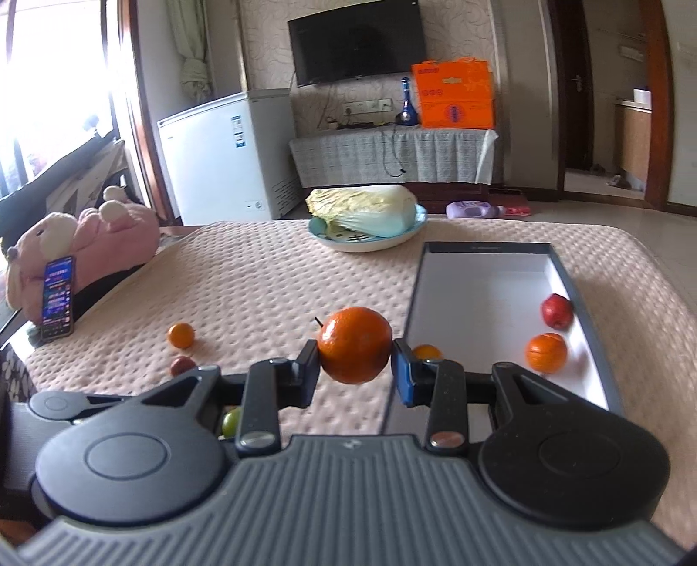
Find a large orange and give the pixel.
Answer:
(354, 344)

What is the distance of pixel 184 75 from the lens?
79.95 inches

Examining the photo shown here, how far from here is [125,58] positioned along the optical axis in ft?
5.109

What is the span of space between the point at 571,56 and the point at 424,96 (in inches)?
87.01

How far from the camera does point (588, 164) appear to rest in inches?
100.71

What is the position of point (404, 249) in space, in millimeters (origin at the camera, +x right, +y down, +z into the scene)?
(78, -28, 495)

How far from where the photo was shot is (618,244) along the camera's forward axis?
41.1cm

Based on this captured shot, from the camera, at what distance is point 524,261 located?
0.379 m

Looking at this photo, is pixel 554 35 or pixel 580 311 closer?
pixel 580 311

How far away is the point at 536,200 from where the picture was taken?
192.8 cm

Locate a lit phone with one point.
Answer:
(58, 296)

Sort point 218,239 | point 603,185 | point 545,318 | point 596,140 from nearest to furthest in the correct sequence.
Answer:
point 545,318
point 218,239
point 603,185
point 596,140

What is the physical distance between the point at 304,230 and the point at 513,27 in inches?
77.66

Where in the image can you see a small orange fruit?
(426, 351)

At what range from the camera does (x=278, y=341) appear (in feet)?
1.124

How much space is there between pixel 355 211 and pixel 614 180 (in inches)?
116.02

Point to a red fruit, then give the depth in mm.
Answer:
(556,311), 275 mm

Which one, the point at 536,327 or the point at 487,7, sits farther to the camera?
the point at 487,7

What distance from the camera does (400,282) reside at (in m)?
0.416

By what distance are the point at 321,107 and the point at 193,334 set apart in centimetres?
215.1

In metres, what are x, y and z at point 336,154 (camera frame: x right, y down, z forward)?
(-0.102, -0.670, 1.848)
